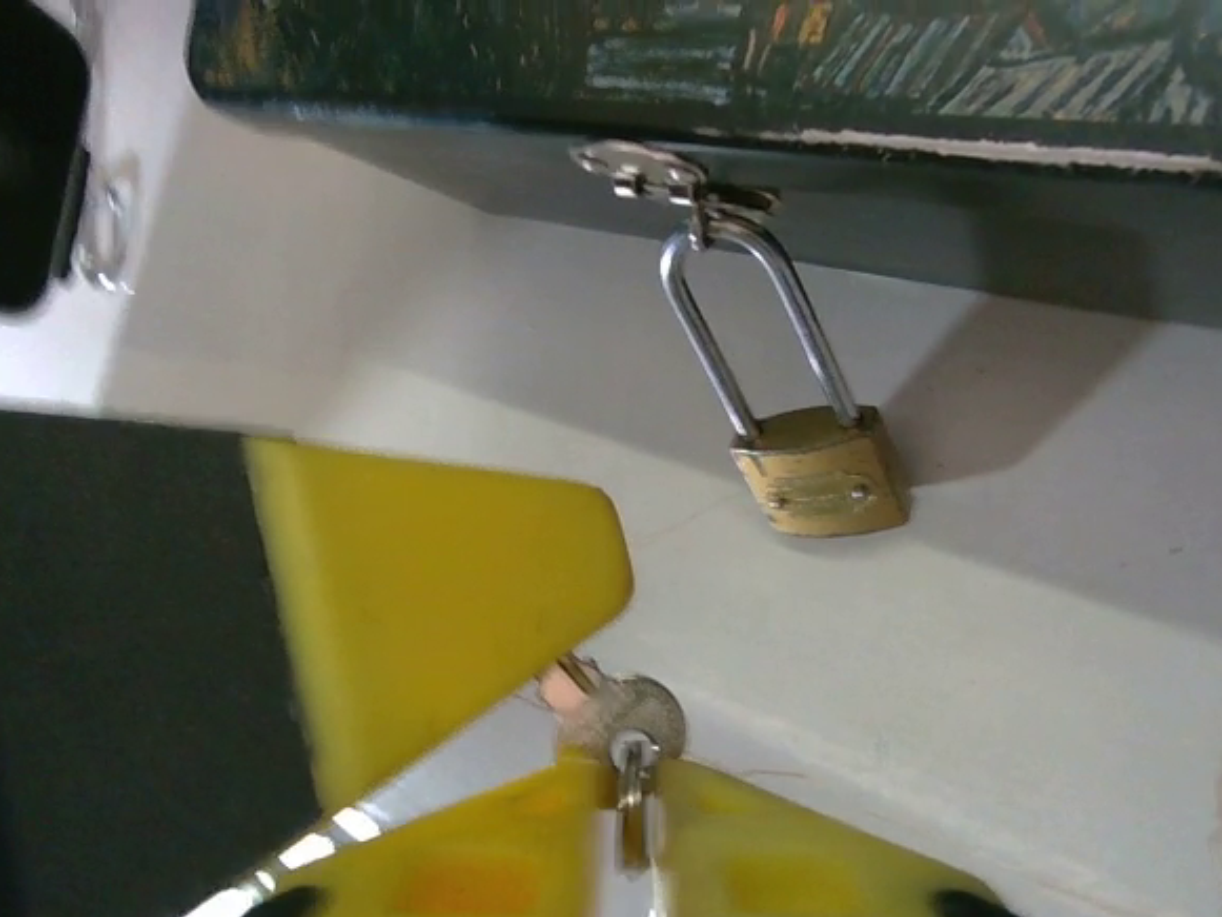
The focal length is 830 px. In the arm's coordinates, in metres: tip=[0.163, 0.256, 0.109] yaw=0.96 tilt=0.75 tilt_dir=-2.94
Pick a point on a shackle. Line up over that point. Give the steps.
Shackle: at (730, 230)
Going straight down, the gripper lands at: (892, 672)
Error right in the image ≈ -0.008 m
Error up in the image ≈ 0.078 m
Image right, in the arm's axes = (cos(yaw), sin(yaw)) = (cos(0.96), sin(0.96)) = (0.574, 0.819)
Image up, in the arm's axes = (-sin(yaw), cos(yaw)) = (-0.819, 0.574)
Move = error right × image right + error up × image up = -0.008 × (0.574, 0.819) + 0.078 × (-0.819, 0.574) = (-0.068, 0.038) m
Goal = tip + move = (0.163, 0.256) + (-0.068, 0.038) = (0.095, 0.294) m
Length of the move = √((-0.068)² + 0.038²) = 0.078 m
Lined up already (within 0.02 m)? 0.078 ≥ 0.02, so no
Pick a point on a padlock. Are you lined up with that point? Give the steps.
Padlock: at (823, 472)
Going straight down, the gripper lands at: (892, 672)
Error right in the image ≈ -0.007 m
Error up in the image ≈ 0.041 m
Image right, in the arm's axes = (cos(yaw), sin(yaw)) = (cos(0.96), sin(0.96)) = (0.574, 0.819)
Image up, in the arm's axes = (-sin(yaw), cos(yaw)) = (-0.819, 0.574)
Move = error right × image right + error up × image up = -0.007 × (0.574, 0.819) + 0.041 × (-0.819, 0.574) = (-0.038, 0.018) m
Goal = tip + move = (0.163, 0.256) + (-0.038, 0.018) = (0.125, 0.274) m
Length of the move = √((-0.038)² + 0.018²) = 0.042 m
Lined up (within 0.02 m)? 0.042 ≥ 0.02, so no
